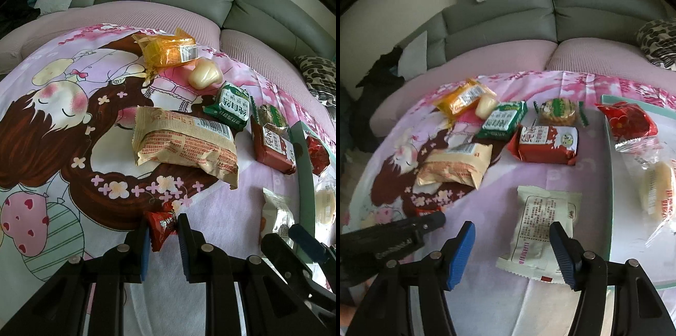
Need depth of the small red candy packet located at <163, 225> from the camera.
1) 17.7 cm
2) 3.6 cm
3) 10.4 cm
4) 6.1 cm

3

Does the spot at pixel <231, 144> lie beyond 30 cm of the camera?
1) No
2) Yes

1

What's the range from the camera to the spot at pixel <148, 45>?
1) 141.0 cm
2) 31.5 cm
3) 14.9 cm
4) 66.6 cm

3

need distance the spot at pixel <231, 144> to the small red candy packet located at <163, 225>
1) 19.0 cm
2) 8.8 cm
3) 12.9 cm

2

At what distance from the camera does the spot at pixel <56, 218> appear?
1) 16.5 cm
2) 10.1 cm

2

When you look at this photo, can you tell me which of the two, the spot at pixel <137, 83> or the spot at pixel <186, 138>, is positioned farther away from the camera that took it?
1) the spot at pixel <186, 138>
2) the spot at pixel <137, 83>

2

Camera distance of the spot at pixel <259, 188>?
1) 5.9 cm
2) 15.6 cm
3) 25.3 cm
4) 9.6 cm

2

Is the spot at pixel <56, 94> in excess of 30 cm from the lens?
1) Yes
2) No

2

